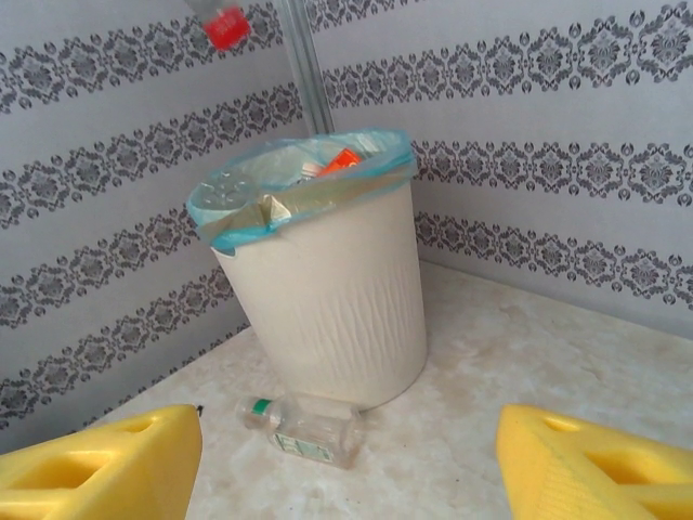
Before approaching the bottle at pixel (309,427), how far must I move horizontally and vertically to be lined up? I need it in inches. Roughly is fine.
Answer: left 2, down 12
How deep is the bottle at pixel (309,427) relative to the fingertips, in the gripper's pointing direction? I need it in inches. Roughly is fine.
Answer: 11
